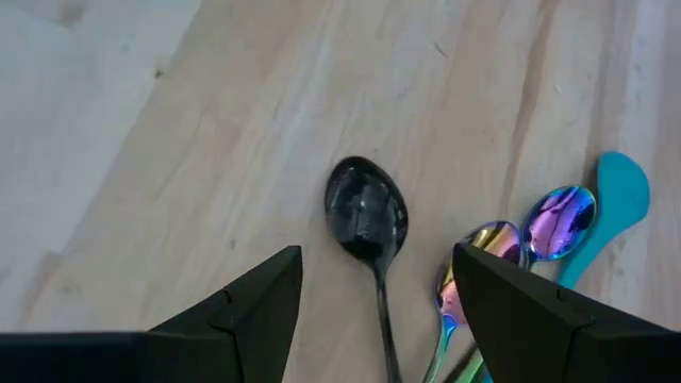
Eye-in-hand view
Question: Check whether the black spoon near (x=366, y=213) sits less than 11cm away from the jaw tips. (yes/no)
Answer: yes

